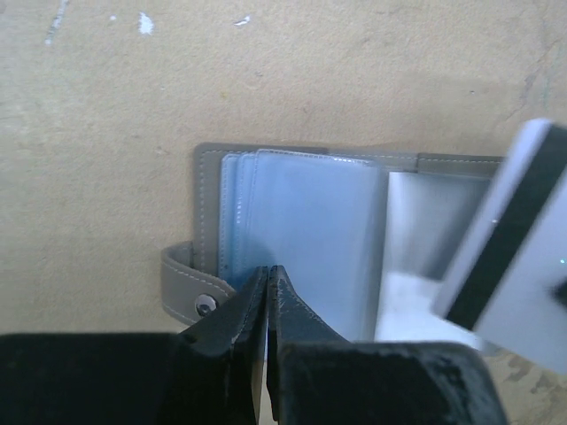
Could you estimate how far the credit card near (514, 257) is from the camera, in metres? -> Estimated at 0.127 metres.
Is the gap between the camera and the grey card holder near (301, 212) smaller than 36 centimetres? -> Yes
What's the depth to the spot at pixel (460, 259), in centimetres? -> It's 13.7 centimetres away.
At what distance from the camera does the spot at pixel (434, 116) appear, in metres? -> It's roughly 0.169 metres from the lens.
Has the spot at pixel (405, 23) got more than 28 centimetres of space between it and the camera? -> No
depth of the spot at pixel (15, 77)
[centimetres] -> The camera is 12.0 centimetres from the spot at pixel (15, 77).
